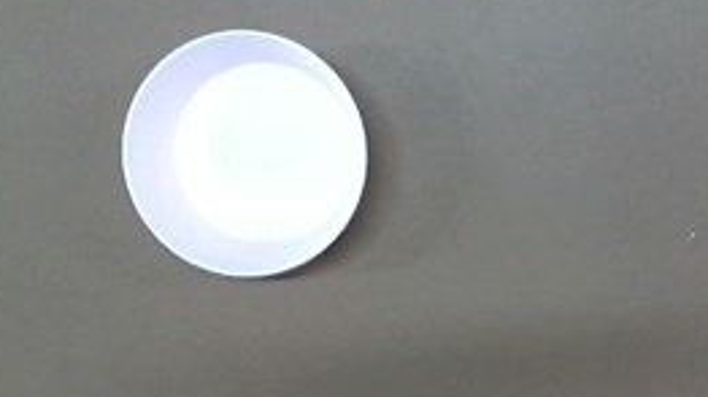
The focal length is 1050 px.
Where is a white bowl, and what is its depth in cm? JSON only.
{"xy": [244, 139], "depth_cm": 54.1}
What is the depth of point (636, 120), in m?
0.532
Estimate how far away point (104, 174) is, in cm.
54.8
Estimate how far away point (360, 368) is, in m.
0.553
